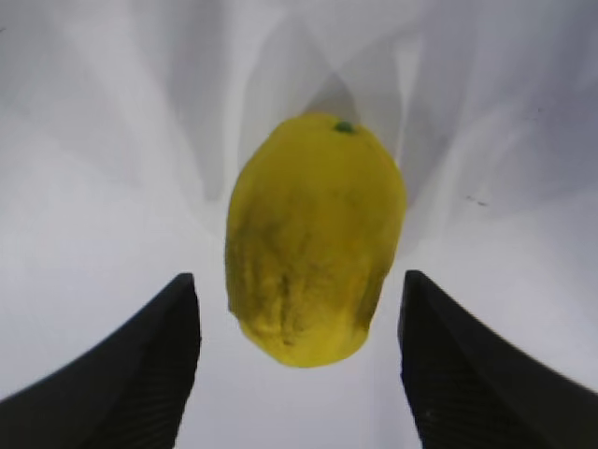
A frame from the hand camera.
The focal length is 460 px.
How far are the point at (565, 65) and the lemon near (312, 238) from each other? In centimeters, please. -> The distance is about 8.5 centimeters.
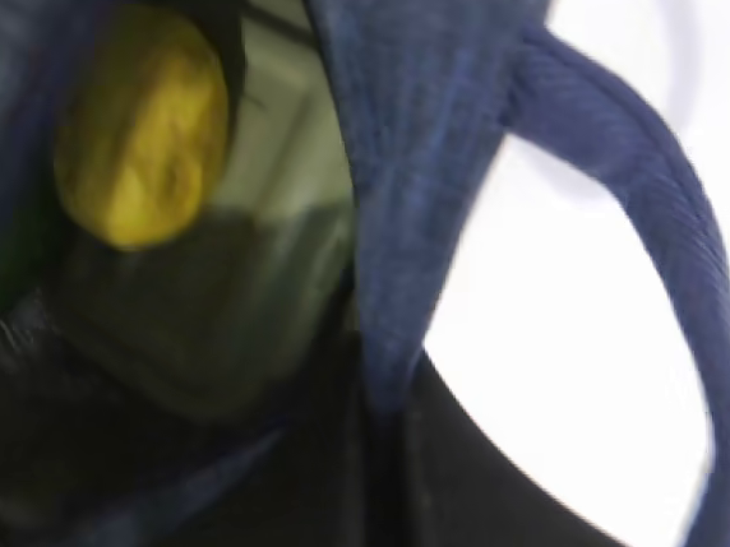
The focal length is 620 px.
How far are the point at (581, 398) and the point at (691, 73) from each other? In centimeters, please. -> The distance is about 13.6 centimeters.
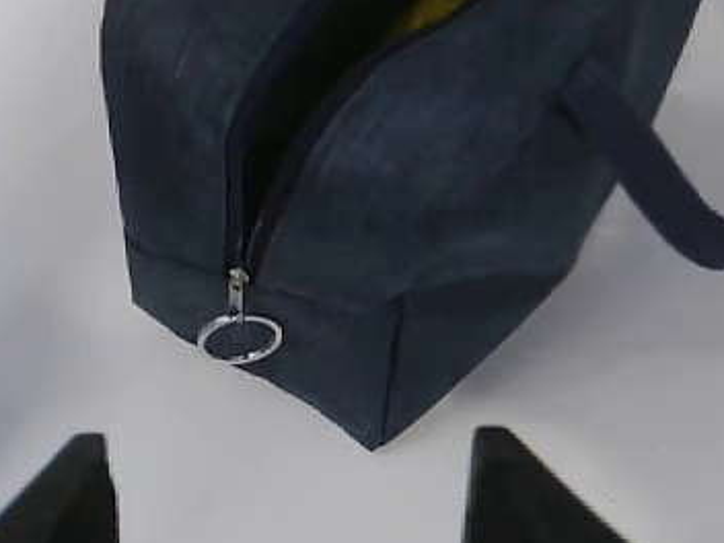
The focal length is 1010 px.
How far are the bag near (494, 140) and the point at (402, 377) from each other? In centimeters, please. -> The distance is about 12.1 centimeters.
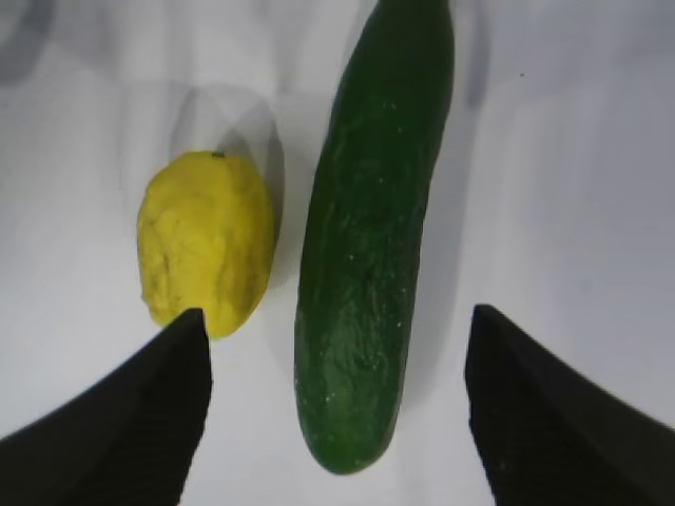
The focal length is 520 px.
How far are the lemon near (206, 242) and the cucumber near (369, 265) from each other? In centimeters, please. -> The distance is about 5.2 centimeters.
